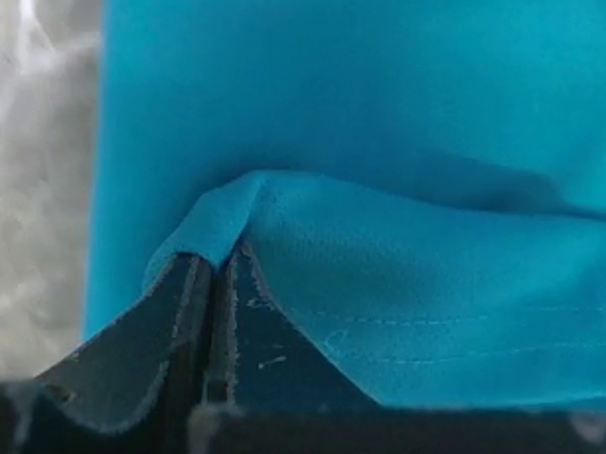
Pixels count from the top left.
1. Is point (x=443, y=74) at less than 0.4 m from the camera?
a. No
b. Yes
b.
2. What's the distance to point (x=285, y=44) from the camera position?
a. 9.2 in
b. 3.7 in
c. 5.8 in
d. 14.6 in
c.
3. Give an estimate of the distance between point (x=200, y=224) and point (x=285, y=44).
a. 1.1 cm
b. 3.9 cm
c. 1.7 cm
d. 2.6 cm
b.
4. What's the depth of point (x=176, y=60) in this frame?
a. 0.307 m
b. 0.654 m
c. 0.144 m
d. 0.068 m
c.
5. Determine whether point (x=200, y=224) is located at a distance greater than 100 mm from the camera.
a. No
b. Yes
b.
